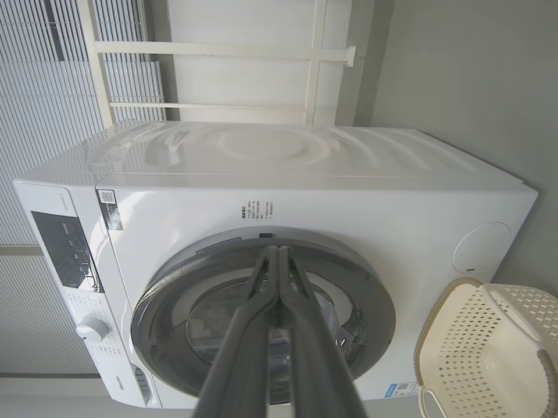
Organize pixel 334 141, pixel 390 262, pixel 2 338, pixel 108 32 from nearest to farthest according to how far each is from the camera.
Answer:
pixel 390 262, pixel 334 141, pixel 108 32, pixel 2 338

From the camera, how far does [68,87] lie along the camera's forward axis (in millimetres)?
1229

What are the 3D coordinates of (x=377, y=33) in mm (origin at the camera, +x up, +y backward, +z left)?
(620, -1063, -345)

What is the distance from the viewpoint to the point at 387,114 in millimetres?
1047

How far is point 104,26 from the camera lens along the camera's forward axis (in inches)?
45.79

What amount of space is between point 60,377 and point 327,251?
2.444m

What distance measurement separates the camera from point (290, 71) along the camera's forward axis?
1285mm

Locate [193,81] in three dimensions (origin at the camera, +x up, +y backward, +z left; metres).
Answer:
(0.552, -1.276, 0.375)

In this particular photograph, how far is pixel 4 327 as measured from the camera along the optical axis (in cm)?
167.0

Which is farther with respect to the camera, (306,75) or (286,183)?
(306,75)

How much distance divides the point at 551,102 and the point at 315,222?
43.4 centimetres

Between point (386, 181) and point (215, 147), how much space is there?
326 mm

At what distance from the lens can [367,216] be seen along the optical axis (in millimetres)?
455

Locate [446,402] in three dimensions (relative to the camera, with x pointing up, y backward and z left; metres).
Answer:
(-0.376, -0.531, -0.327)

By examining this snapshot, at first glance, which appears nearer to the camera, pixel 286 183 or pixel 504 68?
pixel 286 183

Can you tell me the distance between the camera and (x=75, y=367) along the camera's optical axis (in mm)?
1844

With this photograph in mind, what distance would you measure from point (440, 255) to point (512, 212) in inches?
5.23

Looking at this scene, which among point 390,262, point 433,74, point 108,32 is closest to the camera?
point 390,262

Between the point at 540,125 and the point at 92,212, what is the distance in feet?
2.409

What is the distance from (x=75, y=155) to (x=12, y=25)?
114.3 centimetres

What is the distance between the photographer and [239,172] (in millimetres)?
459

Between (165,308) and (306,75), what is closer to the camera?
(165,308)

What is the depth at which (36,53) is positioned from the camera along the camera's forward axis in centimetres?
116.8
